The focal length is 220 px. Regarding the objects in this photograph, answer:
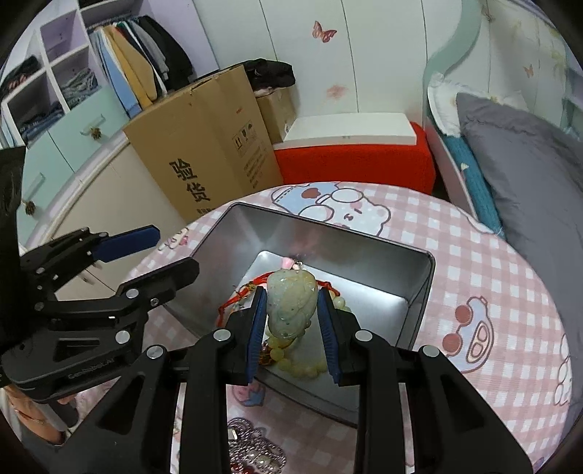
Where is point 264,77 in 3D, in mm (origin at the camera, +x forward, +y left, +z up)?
(799, 113, 699)

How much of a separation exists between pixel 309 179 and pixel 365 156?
0.31m

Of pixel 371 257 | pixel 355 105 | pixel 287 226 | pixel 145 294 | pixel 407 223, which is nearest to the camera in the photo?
pixel 145 294

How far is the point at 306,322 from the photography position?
0.12m

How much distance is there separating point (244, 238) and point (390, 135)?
3.082 ft

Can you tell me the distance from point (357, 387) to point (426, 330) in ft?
0.21

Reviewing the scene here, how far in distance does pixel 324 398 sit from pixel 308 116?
4.359 ft

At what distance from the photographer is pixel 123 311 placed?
0.08 m

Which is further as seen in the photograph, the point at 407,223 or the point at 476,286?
the point at 407,223

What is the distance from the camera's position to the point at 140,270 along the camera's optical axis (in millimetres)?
246

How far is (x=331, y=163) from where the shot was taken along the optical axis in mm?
1001

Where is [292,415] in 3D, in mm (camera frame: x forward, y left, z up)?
(120, -2, -123)

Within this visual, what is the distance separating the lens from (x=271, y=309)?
0.390 feet

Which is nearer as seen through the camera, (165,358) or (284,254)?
(165,358)

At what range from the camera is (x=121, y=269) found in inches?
28.94

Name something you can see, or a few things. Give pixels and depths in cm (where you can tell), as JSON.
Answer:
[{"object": "silver chain", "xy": [254, 445]}, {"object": "tall cardboard box", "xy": [204, 153], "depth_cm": 67.9}, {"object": "pink checked cloth", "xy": [491, 263]}, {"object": "pale green jade pendant", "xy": [291, 306], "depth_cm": 11.6}, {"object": "open silver tin", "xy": [328, 222]}, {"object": "pale bead bracelet", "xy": [311, 368]}]

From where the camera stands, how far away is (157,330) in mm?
186

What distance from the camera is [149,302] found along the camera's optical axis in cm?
9.6
